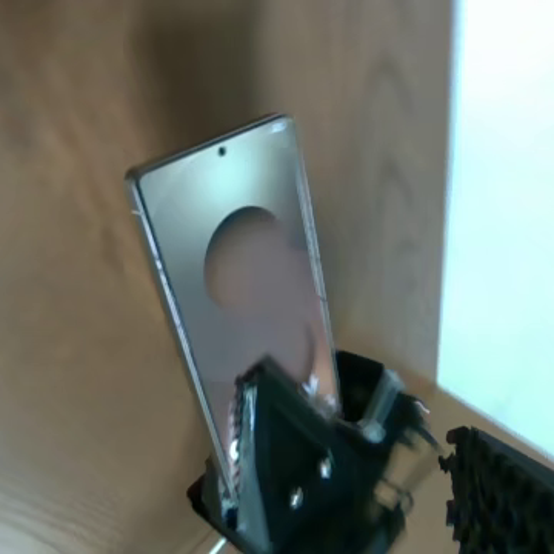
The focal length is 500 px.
Operator: In the end effector's frame, what displacement reaches the phone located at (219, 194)? [mm] A rough figure will do. Don't use digits.
Robot: left by two millimetres, up by eighteen millimetres, forward by one hundred eleven millimetres
